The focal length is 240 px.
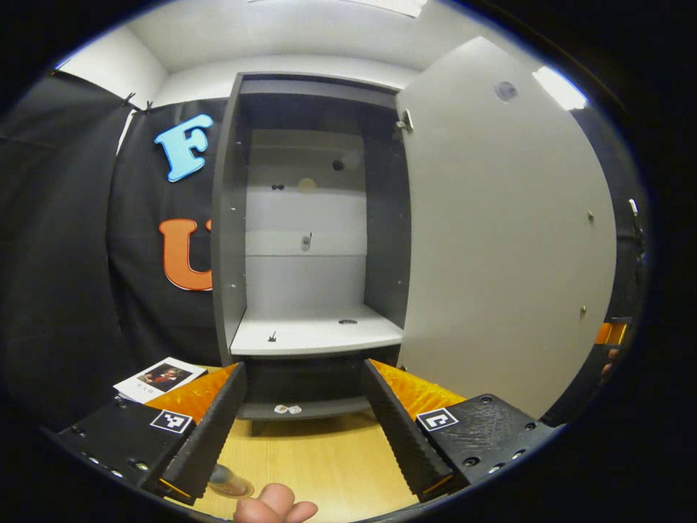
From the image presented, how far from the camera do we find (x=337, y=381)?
514 mm

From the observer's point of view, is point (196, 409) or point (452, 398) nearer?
point (196, 409)

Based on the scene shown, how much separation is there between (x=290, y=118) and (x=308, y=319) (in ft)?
1.925

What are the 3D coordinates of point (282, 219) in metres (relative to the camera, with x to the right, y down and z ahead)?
(-0.174, -0.129, 0.596)

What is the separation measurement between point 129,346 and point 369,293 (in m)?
0.975

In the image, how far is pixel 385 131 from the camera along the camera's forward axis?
0.492 m

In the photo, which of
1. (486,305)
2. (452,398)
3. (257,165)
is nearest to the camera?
(452,398)

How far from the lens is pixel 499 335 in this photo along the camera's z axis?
23.0 cm

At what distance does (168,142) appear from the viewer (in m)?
0.608

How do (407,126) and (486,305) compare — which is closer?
(486,305)

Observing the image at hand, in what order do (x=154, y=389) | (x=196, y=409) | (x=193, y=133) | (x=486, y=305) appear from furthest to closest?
(x=193, y=133) → (x=154, y=389) → (x=486, y=305) → (x=196, y=409)

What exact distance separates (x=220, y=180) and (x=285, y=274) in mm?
361

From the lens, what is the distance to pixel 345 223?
65.1 cm

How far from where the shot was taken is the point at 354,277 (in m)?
0.669

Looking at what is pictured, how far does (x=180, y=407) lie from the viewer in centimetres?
6.6

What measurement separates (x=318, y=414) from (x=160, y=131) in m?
1.238

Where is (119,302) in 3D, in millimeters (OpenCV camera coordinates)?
(-864, 183, 550)

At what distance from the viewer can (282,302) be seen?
607 mm

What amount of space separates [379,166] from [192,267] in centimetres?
70.0

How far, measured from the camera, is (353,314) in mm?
567

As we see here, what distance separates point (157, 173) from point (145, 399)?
0.884 metres

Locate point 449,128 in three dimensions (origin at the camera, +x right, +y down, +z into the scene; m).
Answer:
(0.166, -0.227, 0.280)

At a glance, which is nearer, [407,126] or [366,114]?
[407,126]
